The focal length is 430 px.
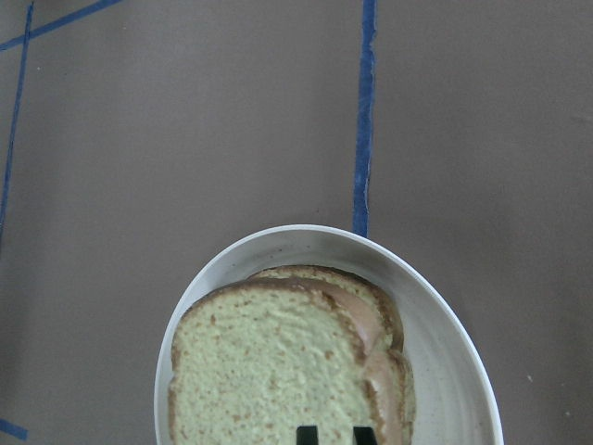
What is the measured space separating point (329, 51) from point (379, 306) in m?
0.165

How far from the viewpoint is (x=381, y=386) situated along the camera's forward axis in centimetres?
18.2

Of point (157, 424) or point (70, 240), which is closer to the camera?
point (157, 424)

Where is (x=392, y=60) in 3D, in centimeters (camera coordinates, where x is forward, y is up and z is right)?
(25.2, 9.4, 5.6)

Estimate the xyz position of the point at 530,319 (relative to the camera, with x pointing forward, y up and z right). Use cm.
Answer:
(20.1, -4.6, 10.9)

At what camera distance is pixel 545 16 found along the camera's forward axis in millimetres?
214

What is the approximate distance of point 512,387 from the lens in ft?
0.657

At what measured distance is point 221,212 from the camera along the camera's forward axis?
0.303m

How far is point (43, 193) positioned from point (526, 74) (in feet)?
1.384

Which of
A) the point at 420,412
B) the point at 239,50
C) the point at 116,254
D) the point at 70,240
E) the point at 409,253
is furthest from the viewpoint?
the point at 70,240

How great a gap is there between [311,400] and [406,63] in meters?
0.189

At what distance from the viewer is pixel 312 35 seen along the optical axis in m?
0.283

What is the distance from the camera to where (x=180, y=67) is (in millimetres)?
344

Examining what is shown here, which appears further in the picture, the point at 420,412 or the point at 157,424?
the point at 157,424

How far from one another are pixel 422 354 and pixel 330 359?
0.054m

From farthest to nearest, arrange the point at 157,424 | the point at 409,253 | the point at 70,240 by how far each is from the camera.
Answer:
the point at 70,240 > the point at 157,424 > the point at 409,253

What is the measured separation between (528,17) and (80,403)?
0.415 metres

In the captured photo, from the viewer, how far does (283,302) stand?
0.637 ft

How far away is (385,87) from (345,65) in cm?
3.3

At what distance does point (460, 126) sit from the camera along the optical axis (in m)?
0.228

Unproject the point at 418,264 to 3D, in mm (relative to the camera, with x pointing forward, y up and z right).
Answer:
(230, -23, 65)

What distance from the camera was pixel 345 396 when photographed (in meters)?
0.182

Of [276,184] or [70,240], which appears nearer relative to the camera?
[276,184]
